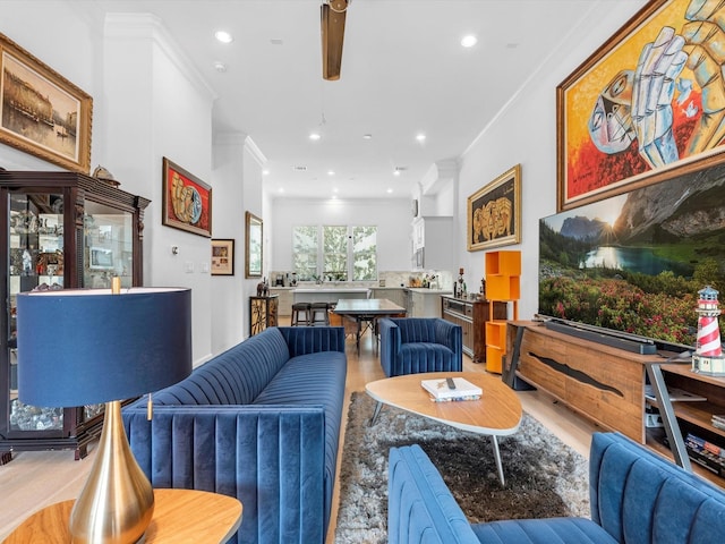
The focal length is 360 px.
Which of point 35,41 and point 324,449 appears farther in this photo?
point 35,41

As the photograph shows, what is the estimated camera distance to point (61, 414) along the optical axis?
2.42 meters

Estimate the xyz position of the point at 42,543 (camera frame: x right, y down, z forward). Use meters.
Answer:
(-0.80, 0.68, 0.90)

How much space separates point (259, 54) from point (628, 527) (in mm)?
4375

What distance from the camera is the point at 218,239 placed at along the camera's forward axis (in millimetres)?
5711

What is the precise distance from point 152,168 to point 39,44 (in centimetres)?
107

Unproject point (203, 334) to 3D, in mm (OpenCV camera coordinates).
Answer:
(-1912, 755, 4320)

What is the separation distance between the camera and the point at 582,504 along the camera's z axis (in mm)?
1849

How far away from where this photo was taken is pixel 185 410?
139cm

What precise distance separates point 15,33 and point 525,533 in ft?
12.8

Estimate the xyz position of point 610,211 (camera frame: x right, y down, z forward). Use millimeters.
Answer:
(1884, -461, 2736)

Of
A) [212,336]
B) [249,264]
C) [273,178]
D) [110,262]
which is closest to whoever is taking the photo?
[110,262]

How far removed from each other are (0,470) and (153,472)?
5.85ft

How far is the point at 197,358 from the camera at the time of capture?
4.17m

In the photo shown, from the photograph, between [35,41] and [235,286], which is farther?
[235,286]

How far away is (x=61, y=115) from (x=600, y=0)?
171 inches

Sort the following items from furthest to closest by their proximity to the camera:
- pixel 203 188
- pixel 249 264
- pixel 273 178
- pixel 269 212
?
pixel 269 212 > pixel 273 178 > pixel 249 264 > pixel 203 188

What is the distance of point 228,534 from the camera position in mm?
965

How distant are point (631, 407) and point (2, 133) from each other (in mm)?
4269

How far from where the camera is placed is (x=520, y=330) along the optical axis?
3559 millimetres

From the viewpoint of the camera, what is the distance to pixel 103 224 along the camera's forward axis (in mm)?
2854

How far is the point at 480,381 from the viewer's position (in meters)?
2.70
